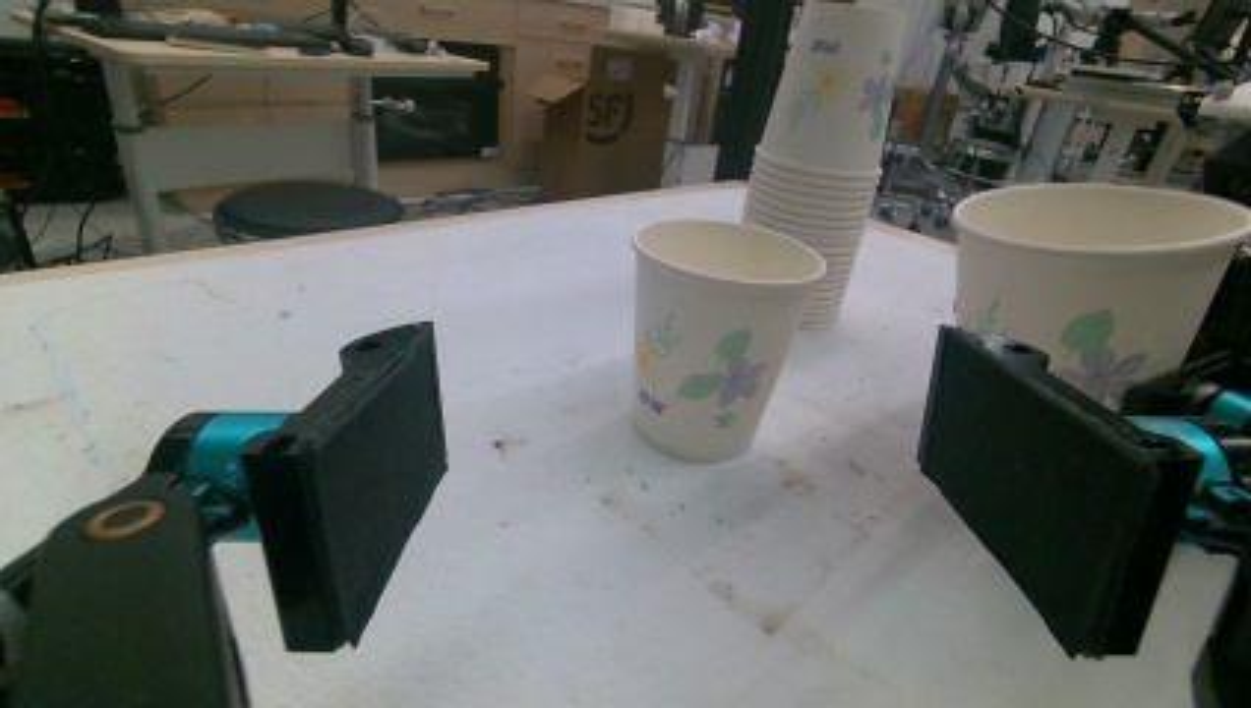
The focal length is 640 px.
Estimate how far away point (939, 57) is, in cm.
355.5
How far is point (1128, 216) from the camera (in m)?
0.207
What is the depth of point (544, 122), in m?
2.733
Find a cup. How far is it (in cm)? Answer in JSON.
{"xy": [706, 252], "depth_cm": 27.4}
